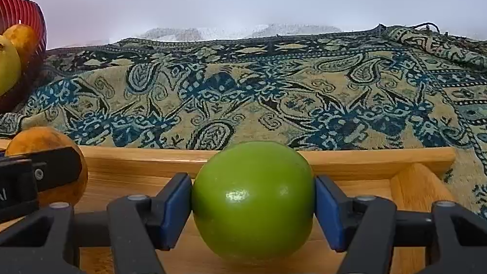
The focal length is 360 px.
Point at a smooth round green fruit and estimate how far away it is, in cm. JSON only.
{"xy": [252, 196], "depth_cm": 12.2}
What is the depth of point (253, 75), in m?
0.367
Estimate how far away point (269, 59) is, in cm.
40.6
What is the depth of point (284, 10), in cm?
51.5
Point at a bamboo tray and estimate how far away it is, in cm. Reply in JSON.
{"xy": [403, 176], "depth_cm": 20.4}
